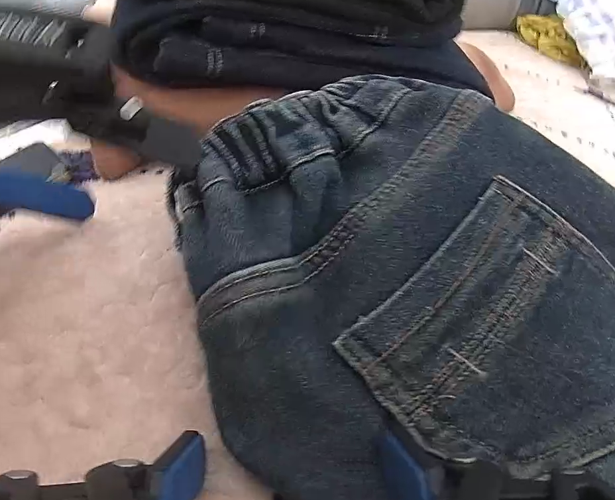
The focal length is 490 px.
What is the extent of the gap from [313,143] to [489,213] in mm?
80

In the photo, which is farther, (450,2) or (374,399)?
(450,2)

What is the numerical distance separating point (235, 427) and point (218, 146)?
0.402 feet

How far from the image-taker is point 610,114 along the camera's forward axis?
1.539ft

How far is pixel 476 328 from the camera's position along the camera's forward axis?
158 millimetres

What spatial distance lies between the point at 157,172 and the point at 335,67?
0.124 metres

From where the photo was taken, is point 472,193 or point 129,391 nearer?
point 129,391

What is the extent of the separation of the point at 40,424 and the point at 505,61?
2.102 ft

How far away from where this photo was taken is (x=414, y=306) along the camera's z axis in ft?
0.540

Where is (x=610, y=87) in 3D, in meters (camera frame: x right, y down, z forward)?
(0.403, -0.234, 0.549)

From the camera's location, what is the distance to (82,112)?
0.129 m

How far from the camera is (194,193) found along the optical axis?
0.194m

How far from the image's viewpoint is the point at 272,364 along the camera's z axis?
0.147 m

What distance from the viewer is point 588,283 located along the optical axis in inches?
6.71

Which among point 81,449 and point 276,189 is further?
point 276,189

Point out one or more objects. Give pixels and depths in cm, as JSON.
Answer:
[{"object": "cream quilted bedspread", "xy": [46, 351], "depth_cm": 17.5}, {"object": "checked pillow", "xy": [596, 6], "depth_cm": 55.5}]

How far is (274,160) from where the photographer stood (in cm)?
20.8

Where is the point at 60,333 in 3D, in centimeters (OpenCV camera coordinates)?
(-10.2, 3.2, 18.3)
